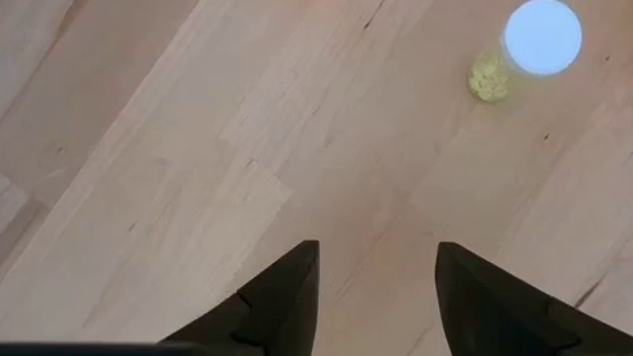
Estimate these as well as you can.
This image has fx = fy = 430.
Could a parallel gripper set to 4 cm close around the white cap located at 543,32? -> Yes
